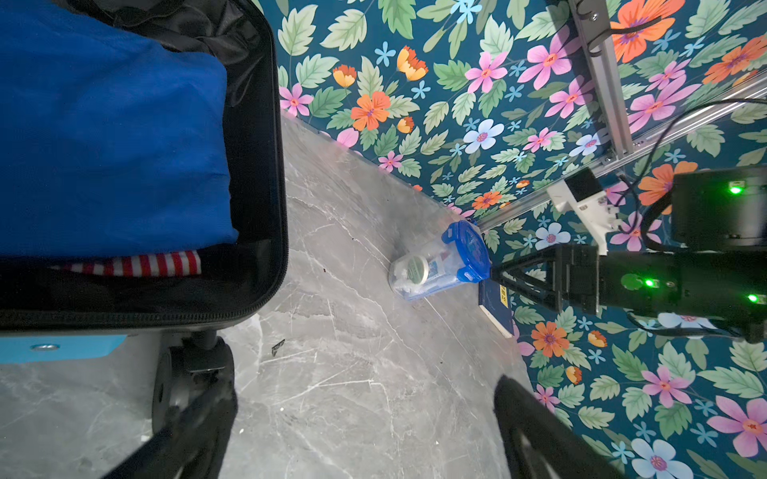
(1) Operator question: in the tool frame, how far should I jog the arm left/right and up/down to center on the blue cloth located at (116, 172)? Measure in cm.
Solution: 17.7 centimetres left; 4.4 centimetres up
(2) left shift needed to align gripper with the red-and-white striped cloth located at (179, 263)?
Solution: yes
